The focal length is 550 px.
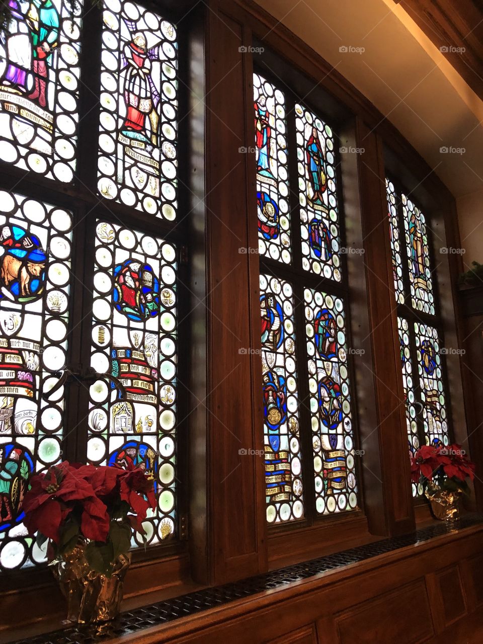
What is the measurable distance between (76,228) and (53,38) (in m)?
0.91

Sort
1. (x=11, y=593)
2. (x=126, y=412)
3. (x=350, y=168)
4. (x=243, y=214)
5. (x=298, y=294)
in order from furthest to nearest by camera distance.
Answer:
(x=350, y=168) → (x=298, y=294) → (x=243, y=214) → (x=126, y=412) → (x=11, y=593)

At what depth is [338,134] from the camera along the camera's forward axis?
14.4 ft

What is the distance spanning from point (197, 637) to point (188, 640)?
0.14 feet

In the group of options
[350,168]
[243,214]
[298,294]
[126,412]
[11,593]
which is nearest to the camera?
[11,593]

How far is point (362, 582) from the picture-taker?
2652mm

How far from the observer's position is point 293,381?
134 inches

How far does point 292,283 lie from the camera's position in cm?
357

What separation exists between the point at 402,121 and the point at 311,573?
3.80 meters

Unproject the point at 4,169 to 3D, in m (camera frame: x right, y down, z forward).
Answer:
(-0.93, -0.59, 2.14)

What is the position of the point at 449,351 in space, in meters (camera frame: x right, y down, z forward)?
(2.03, 0.29, 5.34)

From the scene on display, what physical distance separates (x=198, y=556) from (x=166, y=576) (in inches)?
6.4

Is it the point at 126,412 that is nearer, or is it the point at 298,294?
the point at 126,412

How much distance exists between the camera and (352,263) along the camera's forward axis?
4.09 meters

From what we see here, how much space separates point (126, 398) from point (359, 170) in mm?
2748

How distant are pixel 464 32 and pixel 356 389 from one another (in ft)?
9.33

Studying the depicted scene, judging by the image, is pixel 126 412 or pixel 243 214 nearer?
pixel 126 412

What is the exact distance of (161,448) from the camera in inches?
98.6

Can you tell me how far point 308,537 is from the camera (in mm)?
3186

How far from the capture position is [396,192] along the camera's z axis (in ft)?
17.0

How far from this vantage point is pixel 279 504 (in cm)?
310

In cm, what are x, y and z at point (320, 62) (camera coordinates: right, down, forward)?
(57, -187, 396)

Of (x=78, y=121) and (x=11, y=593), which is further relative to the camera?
(x=78, y=121)
